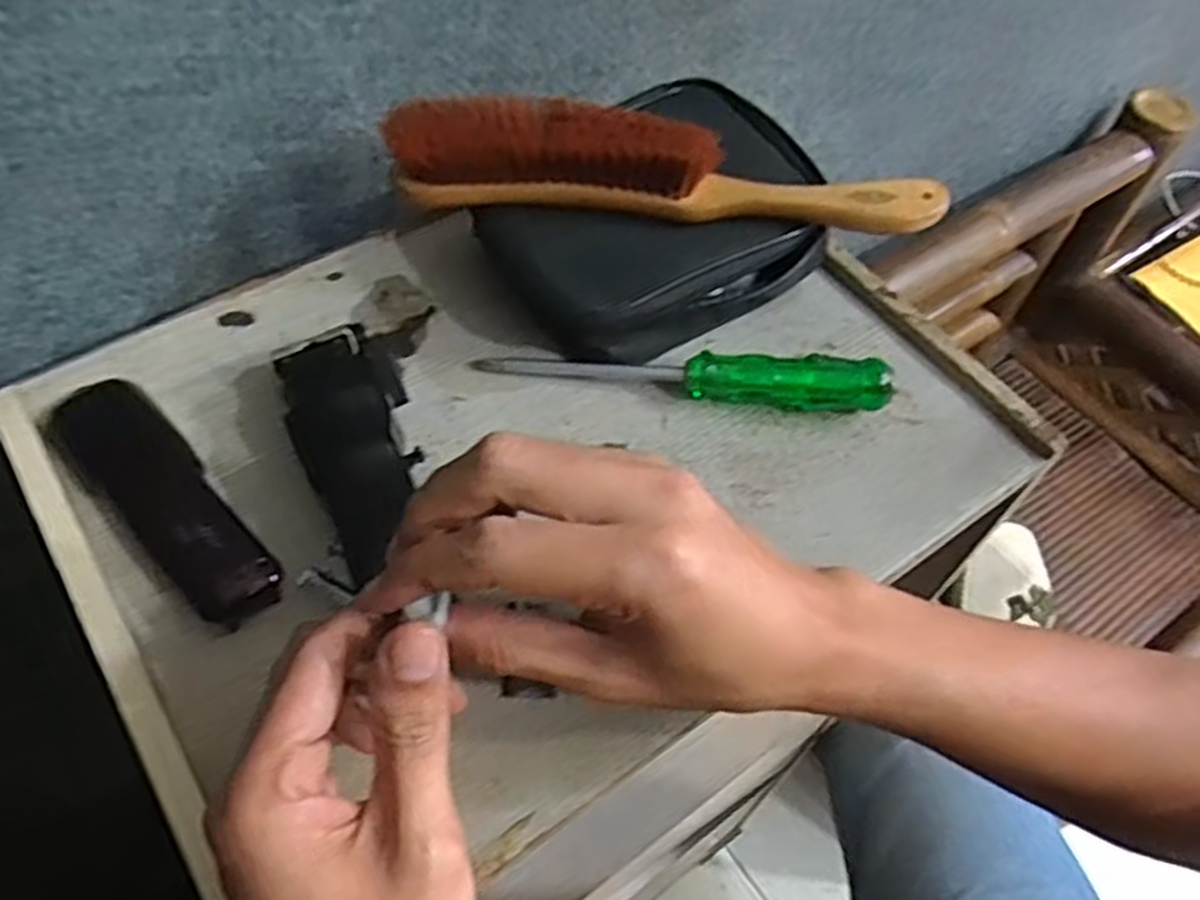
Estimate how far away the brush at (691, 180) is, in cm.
42.7
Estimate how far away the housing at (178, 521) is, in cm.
38.0
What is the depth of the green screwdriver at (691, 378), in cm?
42.5
